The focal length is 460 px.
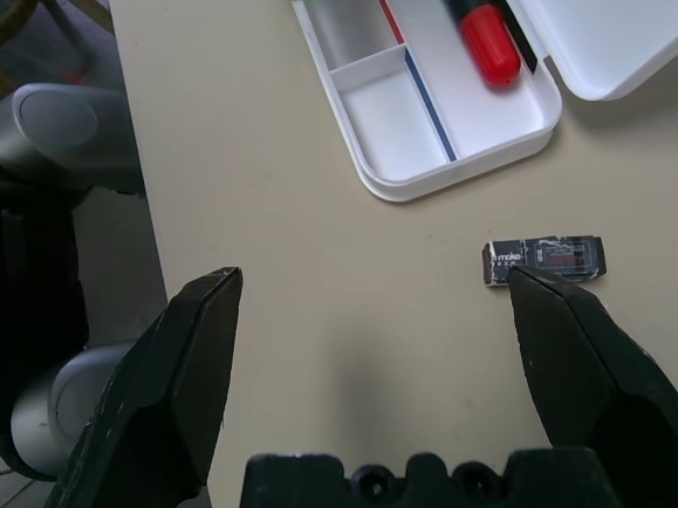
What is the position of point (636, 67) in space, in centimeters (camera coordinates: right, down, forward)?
(10.4, -6.5, 15.9)

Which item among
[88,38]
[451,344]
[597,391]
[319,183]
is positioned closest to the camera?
[597,391]

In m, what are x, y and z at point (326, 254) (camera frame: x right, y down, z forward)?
(-0.006, 0.000, 0.197)

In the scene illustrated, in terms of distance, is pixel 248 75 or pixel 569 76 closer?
pixel 569 76

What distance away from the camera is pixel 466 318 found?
0.181 meters

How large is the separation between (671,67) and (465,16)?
0.090m

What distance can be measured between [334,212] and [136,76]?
0.429 ft

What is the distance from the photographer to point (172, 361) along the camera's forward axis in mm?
81

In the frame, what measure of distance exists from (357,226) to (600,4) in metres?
0.124

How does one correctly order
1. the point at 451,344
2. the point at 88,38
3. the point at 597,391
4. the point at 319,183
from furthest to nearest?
the point at 88,38 > the point at 319,183 > the point at 451,344 > the point at 597,391

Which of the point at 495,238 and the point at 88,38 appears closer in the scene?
the point at 495,238

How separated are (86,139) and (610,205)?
38.7cm

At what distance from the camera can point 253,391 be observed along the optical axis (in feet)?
0.613

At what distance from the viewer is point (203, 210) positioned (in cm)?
21.2

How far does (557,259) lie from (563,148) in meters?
0.053

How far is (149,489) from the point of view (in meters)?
0.075

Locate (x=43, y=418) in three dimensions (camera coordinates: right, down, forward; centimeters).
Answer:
(-19.7, 11.0, 30.4)

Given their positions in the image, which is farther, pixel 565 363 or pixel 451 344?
pixel 451 344

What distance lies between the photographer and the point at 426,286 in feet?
0.614

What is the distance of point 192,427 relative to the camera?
0.083m

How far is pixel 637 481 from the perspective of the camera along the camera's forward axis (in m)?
0.075

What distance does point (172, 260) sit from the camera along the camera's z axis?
20.8cm

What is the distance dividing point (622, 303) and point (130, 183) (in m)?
0.413
